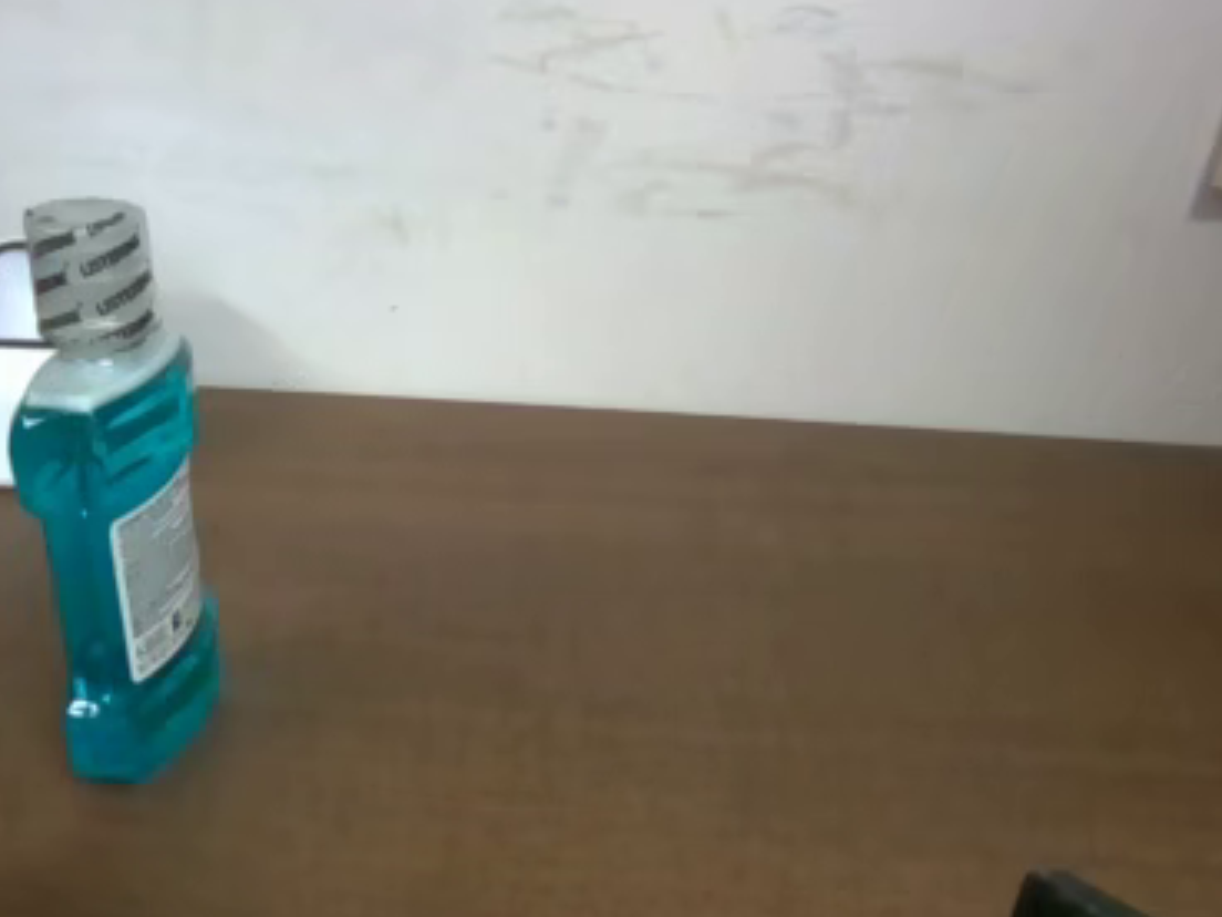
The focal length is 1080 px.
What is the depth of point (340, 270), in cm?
60.2
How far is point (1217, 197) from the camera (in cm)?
54.9
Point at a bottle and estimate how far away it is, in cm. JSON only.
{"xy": [104, 426], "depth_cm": 28.7}
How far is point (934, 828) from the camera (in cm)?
34.3
